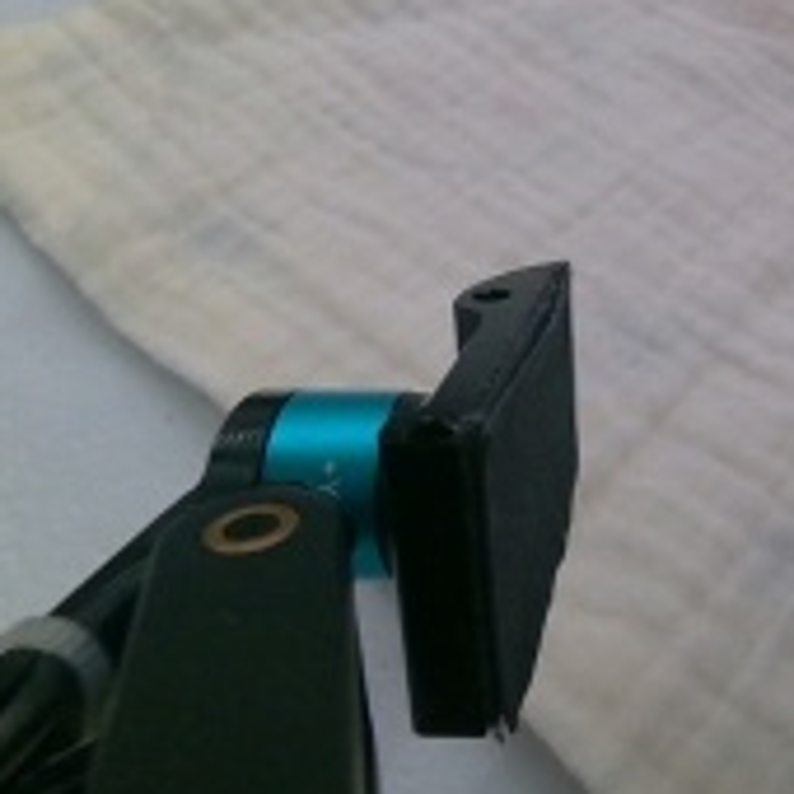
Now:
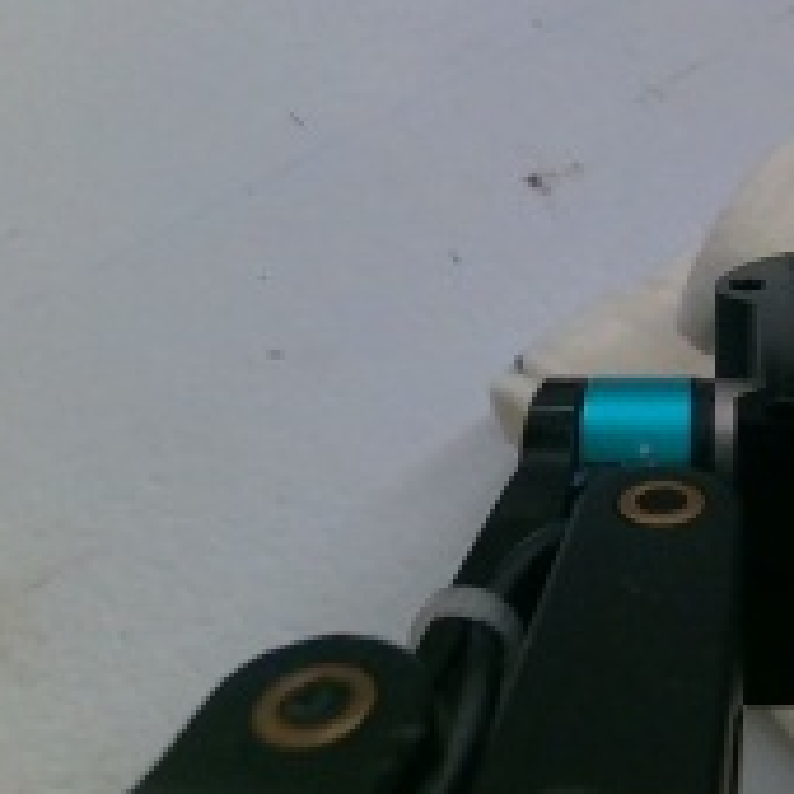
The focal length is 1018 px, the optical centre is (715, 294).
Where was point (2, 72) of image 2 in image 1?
out of view
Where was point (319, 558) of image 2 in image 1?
[18, 551]
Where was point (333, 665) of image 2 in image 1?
on the gripper
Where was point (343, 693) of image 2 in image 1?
on the gripper
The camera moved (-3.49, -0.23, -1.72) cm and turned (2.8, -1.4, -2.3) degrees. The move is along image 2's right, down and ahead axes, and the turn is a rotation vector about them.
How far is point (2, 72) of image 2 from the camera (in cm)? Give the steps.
In image 1: out of view, so can't triangulate
Depth by eye ≈ 22.9 cm
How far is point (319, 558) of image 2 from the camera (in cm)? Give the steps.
In image 1: (18, 551)
Lens distortion: too large to triangulate
Depth by eye ≈ 16.3 cm
